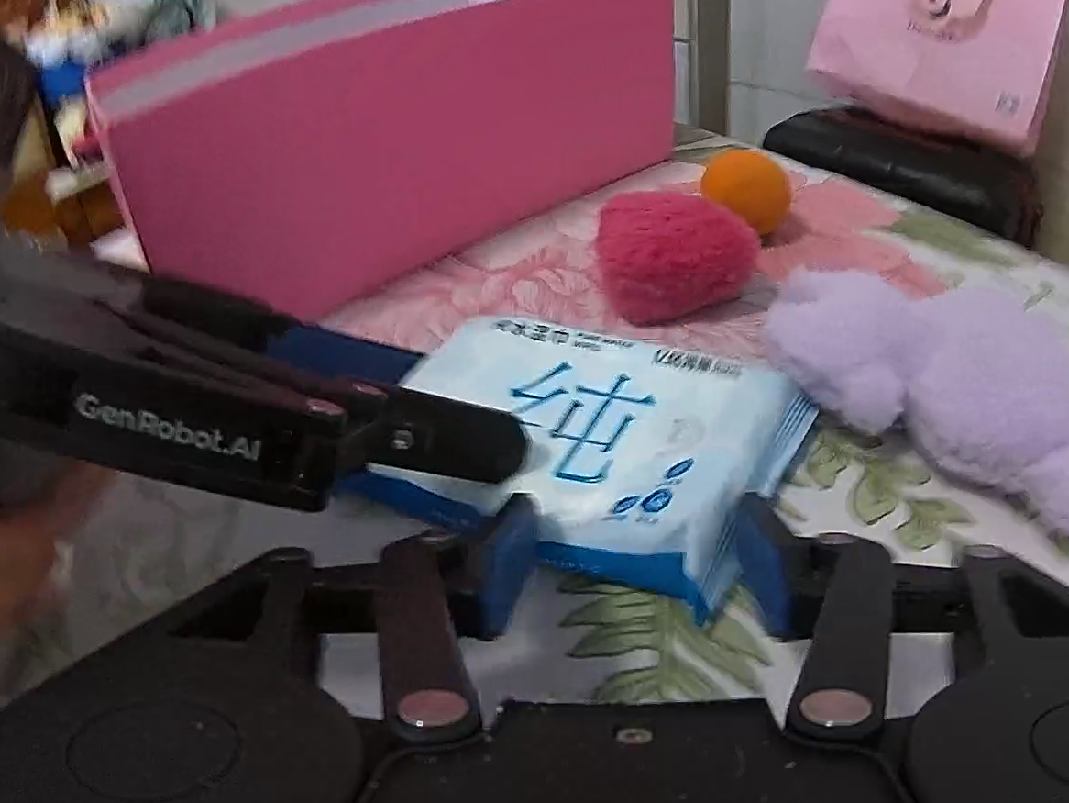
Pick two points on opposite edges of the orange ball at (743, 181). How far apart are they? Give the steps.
Physical size: about 4.2 cm
Edge pixels: (711, 159), (787, 211)
Apparent size = sqrt((787 - 711)^2 + (211 - 159)^2) = 92 px
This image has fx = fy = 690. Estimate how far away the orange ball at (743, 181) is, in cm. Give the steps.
Depth = focal length * physical size / apparent size = 690 * 4.2 / 92 = 31.5 cm
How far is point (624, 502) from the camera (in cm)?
15.1
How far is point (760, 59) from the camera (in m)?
1.037
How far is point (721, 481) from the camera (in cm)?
15.1
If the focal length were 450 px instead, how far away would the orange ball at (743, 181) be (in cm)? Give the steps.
Depth = focal length * physical size / apparent size = 450 * 4.2 / 92 = 20.5 cm
